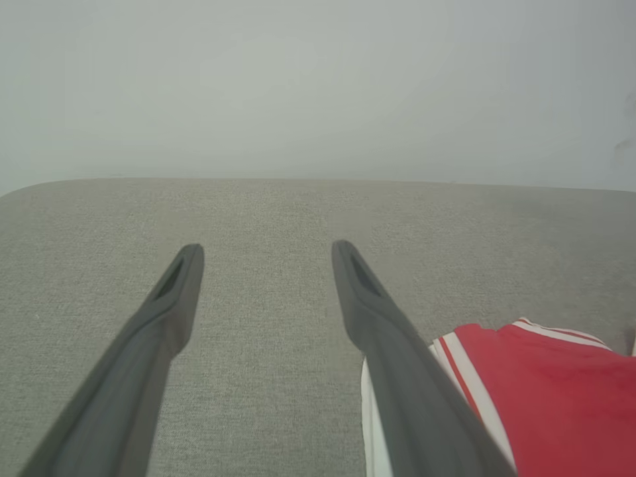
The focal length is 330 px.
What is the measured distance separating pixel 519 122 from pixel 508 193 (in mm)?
249

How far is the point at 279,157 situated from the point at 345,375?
49.0cm

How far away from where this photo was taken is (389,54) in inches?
21.70

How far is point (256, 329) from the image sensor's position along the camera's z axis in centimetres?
25.8

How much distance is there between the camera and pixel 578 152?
719 mm

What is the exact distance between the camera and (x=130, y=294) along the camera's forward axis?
27.1 cm

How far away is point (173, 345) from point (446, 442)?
5.9 centimetres

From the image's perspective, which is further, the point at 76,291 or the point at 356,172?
the point at 356,172

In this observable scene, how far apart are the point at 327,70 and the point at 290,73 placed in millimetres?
64

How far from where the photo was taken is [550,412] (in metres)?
0.230

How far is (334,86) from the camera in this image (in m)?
0.571

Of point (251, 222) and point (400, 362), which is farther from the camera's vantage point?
point (251, 222)

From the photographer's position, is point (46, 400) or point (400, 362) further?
point (46, 400)

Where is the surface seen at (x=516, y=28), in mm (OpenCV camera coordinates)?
(332, -352, 552)

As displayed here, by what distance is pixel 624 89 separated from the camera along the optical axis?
641 millimetres

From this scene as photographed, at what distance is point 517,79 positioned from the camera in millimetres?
606

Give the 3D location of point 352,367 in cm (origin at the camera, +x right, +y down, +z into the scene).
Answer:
(2.4, 9.4, 24.4)

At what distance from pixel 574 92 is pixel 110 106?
2.833ft

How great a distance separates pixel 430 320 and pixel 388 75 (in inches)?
18.01

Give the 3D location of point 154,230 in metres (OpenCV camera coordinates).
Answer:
(-0.181, -0.008, 0.342)

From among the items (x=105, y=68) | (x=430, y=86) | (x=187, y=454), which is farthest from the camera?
(x=430, y=86)

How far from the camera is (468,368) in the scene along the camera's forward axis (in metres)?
0.246

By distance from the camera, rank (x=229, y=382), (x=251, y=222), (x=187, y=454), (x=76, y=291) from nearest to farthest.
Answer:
(x=187, y=454) < (x=229, y=382) < (x=76, y=291) < (x=251, y=222)
